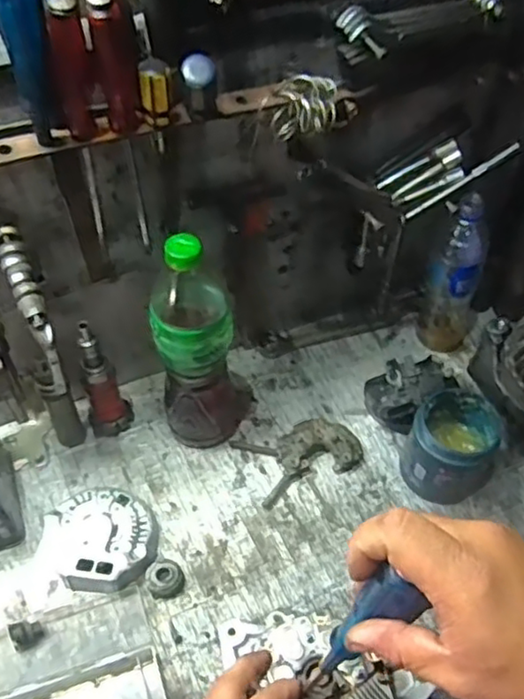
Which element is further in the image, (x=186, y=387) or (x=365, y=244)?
(x=365, y=244)

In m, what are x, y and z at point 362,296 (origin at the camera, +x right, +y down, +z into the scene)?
(0.138, -0.066, 0.899)

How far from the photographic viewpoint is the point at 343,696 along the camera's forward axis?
0.444 m

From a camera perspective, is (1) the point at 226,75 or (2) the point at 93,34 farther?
(1) the point at 226,75

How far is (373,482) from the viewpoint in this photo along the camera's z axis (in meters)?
0.746

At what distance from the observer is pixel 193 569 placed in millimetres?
672

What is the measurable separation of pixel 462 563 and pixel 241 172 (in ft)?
1.587

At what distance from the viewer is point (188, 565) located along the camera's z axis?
67.5cm

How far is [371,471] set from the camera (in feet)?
2.481

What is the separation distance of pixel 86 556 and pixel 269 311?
38.5cm

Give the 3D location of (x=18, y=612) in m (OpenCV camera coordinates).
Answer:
(-0.247, 0.268, 0.640)

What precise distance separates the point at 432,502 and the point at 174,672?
1.122 feet

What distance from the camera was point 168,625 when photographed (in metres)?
0.630

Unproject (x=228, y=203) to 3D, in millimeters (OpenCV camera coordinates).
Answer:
(-32, -140, 689)

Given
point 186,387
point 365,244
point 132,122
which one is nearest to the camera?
point 132,122

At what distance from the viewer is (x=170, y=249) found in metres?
0.588

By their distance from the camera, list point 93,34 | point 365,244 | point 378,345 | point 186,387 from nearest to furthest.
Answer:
point 93,34, point 186,387, point 365,244, point 378,345

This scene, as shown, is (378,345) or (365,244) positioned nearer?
(365,244)

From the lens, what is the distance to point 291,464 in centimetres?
74.2

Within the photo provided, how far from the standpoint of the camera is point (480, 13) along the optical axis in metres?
0.637

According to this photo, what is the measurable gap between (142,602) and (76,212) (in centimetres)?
37.7

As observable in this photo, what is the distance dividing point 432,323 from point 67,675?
60.1 cm

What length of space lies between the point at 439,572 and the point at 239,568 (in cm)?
42.8
